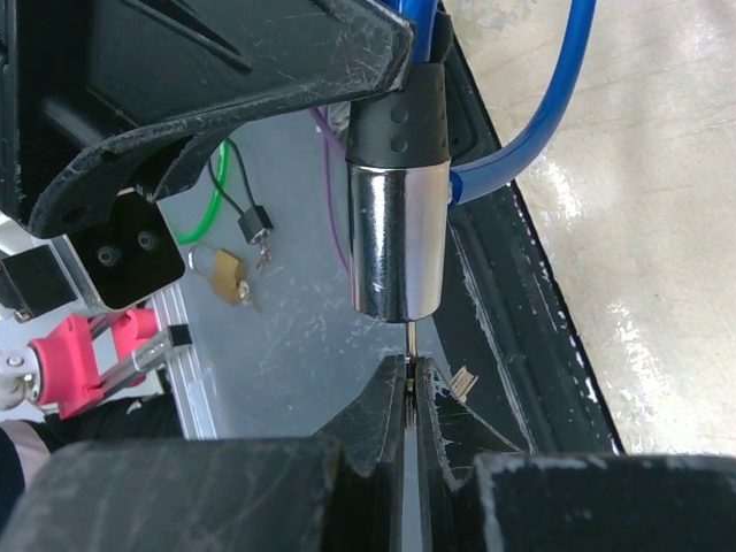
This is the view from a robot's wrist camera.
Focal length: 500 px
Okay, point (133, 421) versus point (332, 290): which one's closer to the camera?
point (332, 290)
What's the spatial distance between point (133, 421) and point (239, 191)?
478 millimetres
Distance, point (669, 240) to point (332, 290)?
310 millimetres
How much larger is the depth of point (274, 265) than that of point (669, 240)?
267 millimetres
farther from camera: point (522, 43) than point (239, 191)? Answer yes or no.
no
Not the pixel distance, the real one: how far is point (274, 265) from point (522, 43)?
342 millimetres
